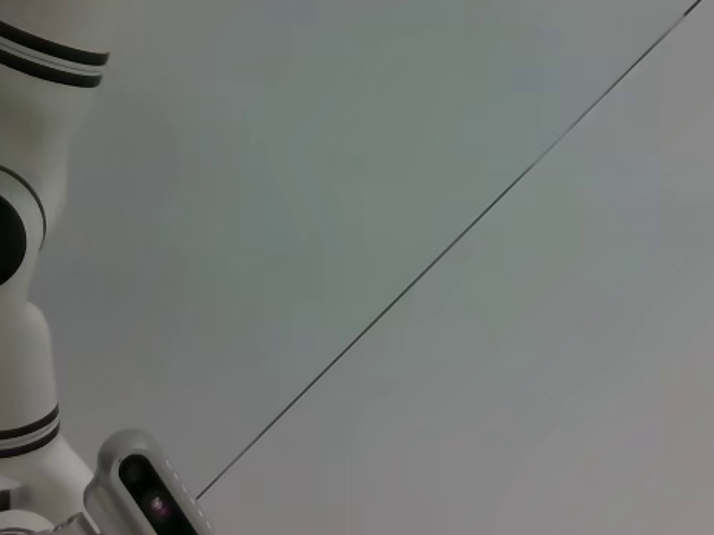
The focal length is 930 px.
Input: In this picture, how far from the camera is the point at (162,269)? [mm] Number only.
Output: 798
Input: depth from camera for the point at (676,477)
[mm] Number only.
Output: 837
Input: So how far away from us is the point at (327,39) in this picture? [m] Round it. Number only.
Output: 0.78
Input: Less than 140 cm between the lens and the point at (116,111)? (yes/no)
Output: yes
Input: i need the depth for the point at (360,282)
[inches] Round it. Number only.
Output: 32
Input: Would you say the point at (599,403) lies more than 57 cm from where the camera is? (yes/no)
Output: yes
